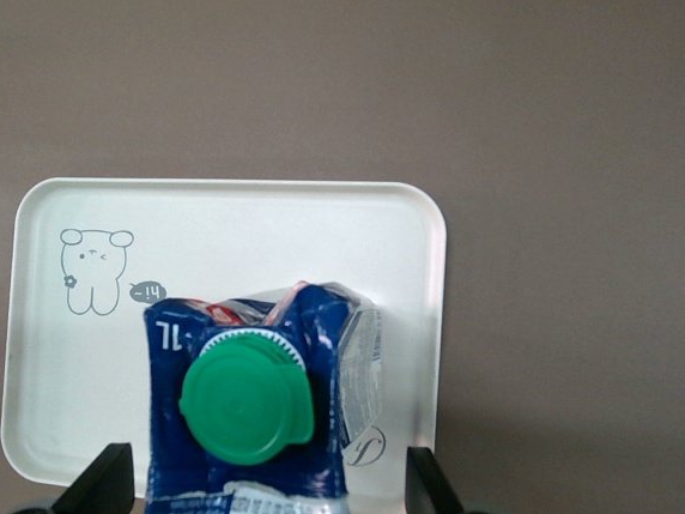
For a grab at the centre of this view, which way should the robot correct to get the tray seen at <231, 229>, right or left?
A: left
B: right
A
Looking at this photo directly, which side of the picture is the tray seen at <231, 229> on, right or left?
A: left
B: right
A
